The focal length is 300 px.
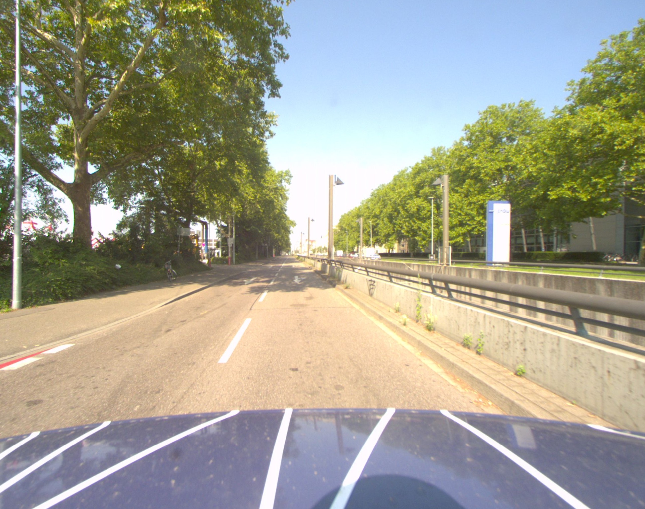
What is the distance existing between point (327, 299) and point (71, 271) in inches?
348

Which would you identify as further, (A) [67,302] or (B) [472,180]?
(B) [472,180]

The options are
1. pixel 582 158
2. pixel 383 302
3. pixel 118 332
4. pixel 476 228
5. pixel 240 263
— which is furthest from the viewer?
pixel 240 263

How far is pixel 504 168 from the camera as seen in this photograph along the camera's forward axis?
3451 centimetres

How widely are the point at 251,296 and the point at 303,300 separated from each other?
101 inches

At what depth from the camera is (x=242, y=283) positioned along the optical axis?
1701 cm

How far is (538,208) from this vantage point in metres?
31.7

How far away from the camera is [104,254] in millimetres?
14086

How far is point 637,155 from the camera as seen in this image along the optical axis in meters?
19.6

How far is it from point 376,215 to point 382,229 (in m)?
9.80

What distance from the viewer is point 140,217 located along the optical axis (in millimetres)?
16097

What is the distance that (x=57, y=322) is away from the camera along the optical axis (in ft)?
22.4

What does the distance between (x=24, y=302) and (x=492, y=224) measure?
32560 millimetres

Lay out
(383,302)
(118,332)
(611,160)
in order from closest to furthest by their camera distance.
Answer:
(118,332), (383,302), (611,160)

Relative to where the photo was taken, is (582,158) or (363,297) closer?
(363,297)

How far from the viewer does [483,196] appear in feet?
109

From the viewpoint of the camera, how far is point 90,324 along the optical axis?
688 cm

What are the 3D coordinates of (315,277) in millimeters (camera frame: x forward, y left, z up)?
(20398, 569, -1541)

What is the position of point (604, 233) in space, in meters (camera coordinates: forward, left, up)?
(46.76, -38.65, 2.89)

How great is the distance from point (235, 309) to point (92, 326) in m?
3.79

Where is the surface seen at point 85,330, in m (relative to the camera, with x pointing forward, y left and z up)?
(6.44, 5.52, -1.76)

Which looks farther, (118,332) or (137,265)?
(137,265)

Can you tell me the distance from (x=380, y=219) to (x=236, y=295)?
68.1 meters
